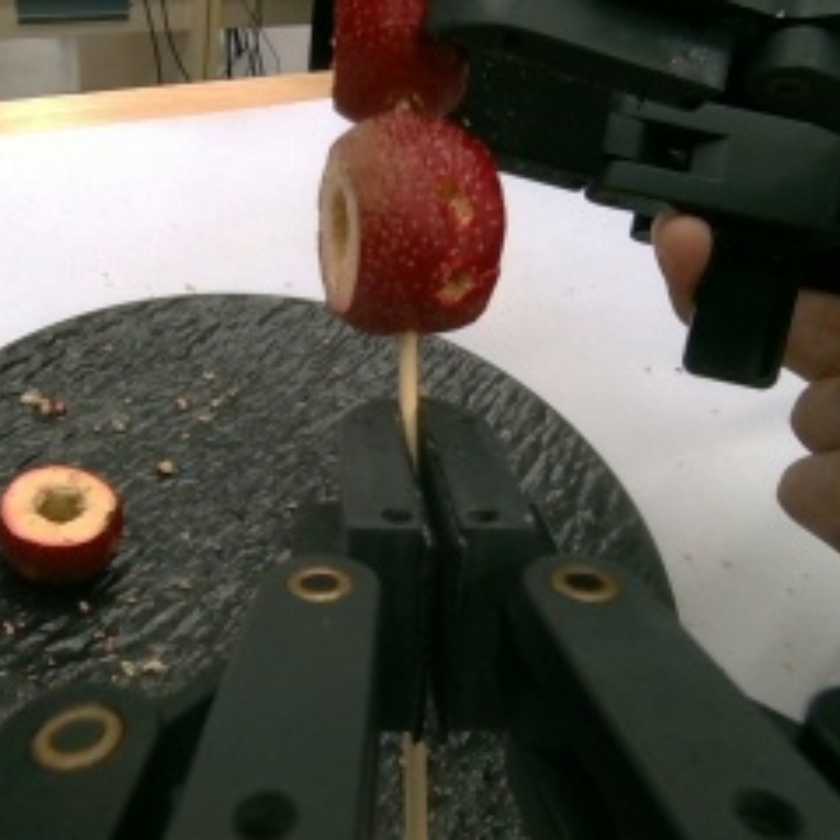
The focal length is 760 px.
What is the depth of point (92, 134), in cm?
40.3
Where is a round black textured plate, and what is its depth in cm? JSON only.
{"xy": [208, 383], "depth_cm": 24.8}
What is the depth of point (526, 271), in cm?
36.9
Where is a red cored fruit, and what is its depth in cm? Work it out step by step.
Pixel: (407, 187)
Edge pixels: (413, 113), (413, 330)
Size in the image = 330 - 113 = 217 px
True size ≈ 2.4 cm
Distance from the camera = focal length · true size / size in the image = 760 · 2.4 / 217 = 8.4 cm
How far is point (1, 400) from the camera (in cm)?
21.9
